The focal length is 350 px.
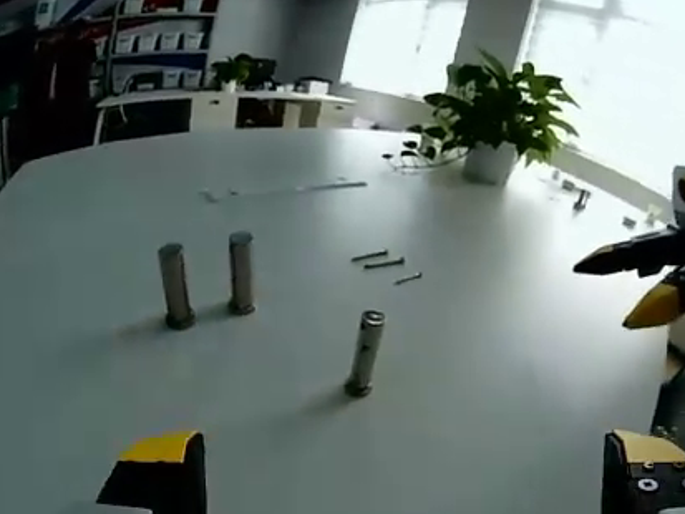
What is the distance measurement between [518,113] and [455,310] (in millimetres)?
686

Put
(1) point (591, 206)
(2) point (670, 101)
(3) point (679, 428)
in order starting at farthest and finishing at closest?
(2) point (670, 101) > (1) point (591, 206) > (3) point (679, 428)

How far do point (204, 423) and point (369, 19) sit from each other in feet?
14.628

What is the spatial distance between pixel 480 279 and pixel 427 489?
27.5cm

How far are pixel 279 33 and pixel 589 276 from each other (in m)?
5.658

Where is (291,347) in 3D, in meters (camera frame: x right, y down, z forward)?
(-0.039, 0.066, 0.255)

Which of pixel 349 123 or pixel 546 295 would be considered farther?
pixel 349 123

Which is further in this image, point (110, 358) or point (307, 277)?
point (307, 277)

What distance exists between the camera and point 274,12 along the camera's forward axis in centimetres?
442.4

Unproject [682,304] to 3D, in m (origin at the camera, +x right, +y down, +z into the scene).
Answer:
(0.239, 0.028, 0.161)

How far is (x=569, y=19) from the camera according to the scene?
1.776m

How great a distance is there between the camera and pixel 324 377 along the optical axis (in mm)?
234

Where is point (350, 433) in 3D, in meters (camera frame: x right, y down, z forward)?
(0.002, 0.106, 0.194)

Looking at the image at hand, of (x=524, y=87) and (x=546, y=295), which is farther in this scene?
(x=524, y=87)

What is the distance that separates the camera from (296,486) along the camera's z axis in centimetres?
15.8

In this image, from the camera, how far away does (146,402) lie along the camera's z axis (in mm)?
189

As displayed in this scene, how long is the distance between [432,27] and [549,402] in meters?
3.620

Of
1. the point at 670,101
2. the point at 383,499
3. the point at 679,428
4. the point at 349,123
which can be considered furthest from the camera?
the point at 349,123

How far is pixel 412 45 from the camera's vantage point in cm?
310.4

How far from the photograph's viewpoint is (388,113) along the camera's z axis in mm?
3490

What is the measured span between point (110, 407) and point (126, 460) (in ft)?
0.460

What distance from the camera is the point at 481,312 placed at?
0.328 metres

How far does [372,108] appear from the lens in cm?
366.5
